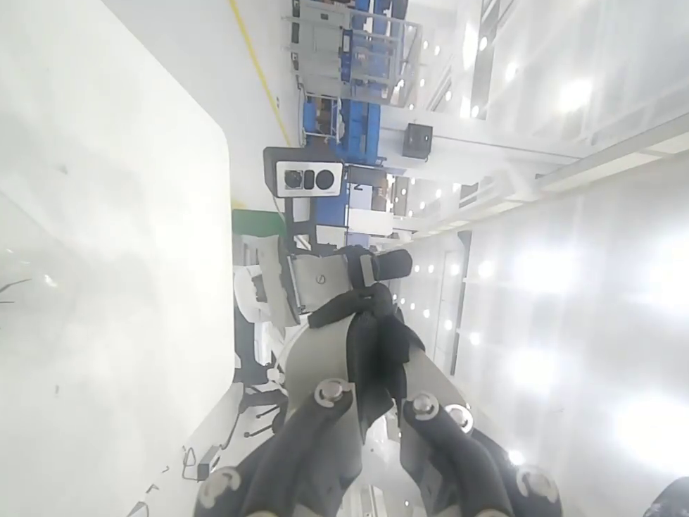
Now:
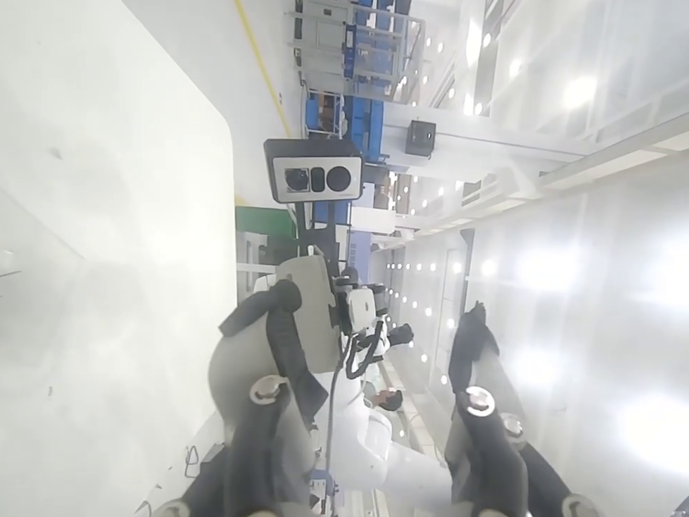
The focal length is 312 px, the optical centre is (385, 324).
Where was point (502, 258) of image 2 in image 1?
[499, 260]
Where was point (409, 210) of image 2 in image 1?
[406, 212]
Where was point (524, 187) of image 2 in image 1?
[520, 189]
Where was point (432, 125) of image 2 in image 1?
[429, 128]
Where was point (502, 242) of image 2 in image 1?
[499, 244]
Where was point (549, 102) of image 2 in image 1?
[545, 105]
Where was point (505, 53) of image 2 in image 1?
[501, 56]
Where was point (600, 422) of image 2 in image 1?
[597, 423]
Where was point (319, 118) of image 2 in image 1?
[316, 121]
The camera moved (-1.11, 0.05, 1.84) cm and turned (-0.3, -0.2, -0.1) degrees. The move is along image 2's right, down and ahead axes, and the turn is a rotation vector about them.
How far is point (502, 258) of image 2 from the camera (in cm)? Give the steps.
Match in image 1: (499, 260)
Lens distortion: small
With the camera's turn undone = (499, 260) rotated by (0.3, 0.2, 0.1) degrees = (500, 258)
Disparity in x = 500 - 502 = -2 px, too small to triangulate
Depth by eye: about 548.1 cm
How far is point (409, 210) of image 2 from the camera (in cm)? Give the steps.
Match in image 1: (406, 212)
Lens distortion: small
With the camera's turn undone = (406, 212) rotated by (0.3, 0.2, 0.1) degrees = (407, 210)
Disparity in x = 407 - 409 = -2 px, too small to triangulate
Depth by eye: about 718.5 cm
